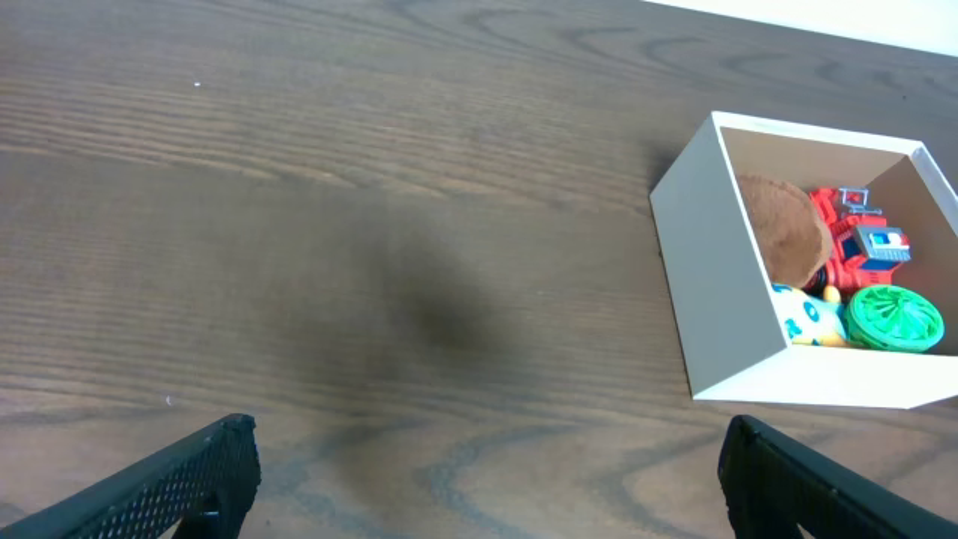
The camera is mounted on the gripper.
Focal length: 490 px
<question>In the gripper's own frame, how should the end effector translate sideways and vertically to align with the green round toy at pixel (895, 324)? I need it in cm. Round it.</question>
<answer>right by 28 cm and down by 10 cm</answer>
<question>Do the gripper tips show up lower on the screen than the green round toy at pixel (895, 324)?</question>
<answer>yes</answer>
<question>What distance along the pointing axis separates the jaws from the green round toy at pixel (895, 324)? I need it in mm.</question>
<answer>206 mm</answer>
